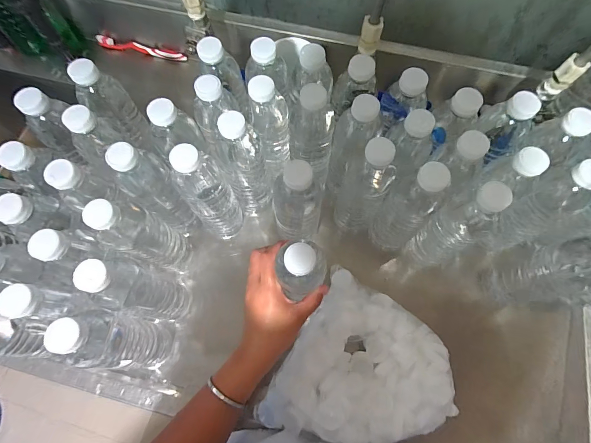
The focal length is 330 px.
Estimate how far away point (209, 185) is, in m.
0.415
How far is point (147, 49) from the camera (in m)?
0.650
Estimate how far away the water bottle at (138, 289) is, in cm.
40.7
